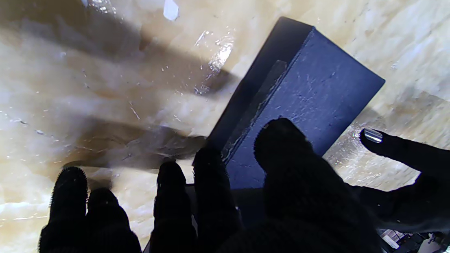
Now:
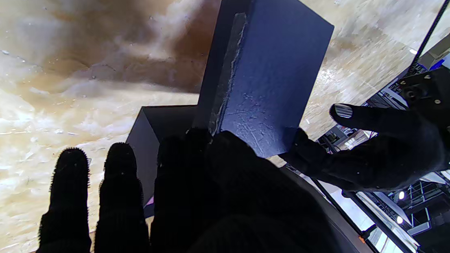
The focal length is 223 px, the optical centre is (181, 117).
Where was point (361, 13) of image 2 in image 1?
[420, 76]
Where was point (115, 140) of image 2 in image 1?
[146, 223]
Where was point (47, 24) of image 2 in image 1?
[88, 102]
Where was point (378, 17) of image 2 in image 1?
[438, 79]
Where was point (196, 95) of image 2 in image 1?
hidden
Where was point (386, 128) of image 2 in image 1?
moved
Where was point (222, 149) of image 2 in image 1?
on the gripper
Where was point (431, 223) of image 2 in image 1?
out of view
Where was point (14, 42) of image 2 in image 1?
[51, 121]
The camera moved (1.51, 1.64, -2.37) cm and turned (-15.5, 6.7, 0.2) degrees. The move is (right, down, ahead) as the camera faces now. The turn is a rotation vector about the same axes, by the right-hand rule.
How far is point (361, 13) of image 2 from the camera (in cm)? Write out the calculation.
Match in image 1: (420, 76)
Lens distortion: too large to triangulate
Depth: about 30.0 cm
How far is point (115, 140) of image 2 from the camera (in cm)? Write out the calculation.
Match in image 1: (146, 223)
Lens distortion: small
Corrected for the turn = (146, 223) rotated by (15.5, -6.7, -0.2) degrees = (123, 158)
Shift in y = 158 - 140 = 18 px
Pixels from centre = 158 - 117 = 41 px
Depth = (focal length * move down - pixels from centre * move ahead) / shift = (223 * 1.64 - 41 * (-2.37)) / 18 = (365.72 - (-97.17)) / 18 = 462.89 / 18 = 25.7 cm
